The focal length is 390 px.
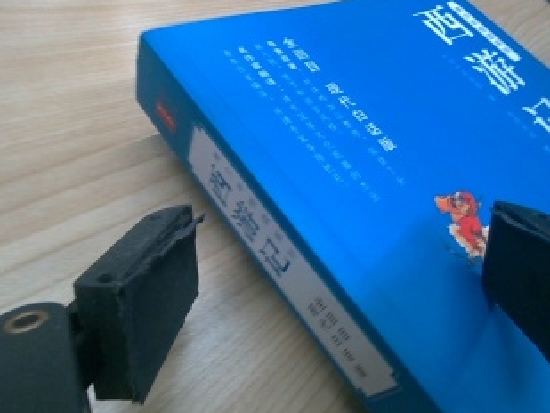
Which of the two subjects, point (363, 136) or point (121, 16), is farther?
point (121, 16)

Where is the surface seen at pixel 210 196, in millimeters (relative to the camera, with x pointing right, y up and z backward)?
(-20, 3, -122)

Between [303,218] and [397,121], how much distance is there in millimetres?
55

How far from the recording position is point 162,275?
7.6 centimetres

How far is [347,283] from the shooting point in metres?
0.091

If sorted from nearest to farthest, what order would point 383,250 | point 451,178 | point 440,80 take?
point 383,250 → point 451,178 → point 440,80

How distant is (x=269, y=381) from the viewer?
0.116 meters

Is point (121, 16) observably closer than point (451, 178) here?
No

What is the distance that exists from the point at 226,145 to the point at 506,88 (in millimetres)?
129

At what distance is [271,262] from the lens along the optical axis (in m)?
0.109

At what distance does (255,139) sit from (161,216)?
0.114 feet

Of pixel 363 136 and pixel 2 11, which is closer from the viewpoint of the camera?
pixel 363 136

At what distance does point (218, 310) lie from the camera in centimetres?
12.4

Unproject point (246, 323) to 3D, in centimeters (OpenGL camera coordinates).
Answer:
(-0.9, -3.7, -12.4)

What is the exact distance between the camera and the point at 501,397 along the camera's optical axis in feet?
0.279

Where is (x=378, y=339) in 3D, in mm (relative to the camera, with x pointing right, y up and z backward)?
(24, -30, -87)

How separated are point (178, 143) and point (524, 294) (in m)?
0.103

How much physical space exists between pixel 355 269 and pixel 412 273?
0.052 feet

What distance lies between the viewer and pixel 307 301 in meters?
0.102

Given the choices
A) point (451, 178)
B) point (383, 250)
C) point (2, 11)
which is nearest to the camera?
point (383, 250)

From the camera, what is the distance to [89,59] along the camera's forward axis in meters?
0.168

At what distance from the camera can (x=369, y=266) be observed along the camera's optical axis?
9.5 centimetres

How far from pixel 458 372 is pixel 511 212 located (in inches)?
1.51
